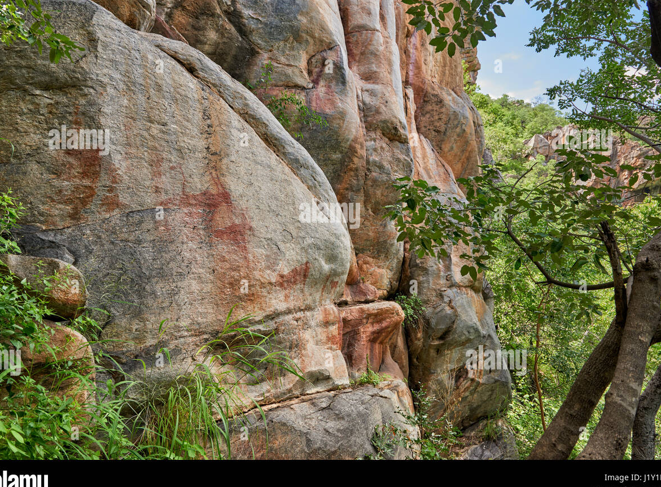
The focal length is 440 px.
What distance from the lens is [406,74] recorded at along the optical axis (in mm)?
13259

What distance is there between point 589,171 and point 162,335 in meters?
4.25

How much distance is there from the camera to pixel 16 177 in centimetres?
410

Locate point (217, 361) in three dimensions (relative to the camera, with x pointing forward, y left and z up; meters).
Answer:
(4.63, 1.20, -1.24)

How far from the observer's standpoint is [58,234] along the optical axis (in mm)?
4170

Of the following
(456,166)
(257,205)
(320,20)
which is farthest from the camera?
(456,166)

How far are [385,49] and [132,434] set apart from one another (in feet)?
33.3

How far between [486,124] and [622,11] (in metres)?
25.7

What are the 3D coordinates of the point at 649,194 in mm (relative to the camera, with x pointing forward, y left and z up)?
(3776, -2745, 425)

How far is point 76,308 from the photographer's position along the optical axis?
144 inches

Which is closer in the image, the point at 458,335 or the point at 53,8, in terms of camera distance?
the point at 53,8

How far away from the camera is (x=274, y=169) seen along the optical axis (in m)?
5.66

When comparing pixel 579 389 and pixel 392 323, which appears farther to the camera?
pixel 392 323

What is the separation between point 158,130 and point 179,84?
2.24 feet

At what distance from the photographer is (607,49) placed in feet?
33.6

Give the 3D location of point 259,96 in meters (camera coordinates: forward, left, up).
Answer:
(8.11, 1.32, 2.72)

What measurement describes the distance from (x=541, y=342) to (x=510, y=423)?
100 inches

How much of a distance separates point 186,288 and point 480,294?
9.46 meters

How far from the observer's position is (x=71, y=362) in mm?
3342

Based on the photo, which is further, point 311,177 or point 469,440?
point 469,440

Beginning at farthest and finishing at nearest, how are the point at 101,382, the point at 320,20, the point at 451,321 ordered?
1. the point at 451,321
2. the point at 320,20
3. the point at 101,382

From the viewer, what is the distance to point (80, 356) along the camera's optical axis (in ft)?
11.5

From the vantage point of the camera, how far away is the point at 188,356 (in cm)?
450
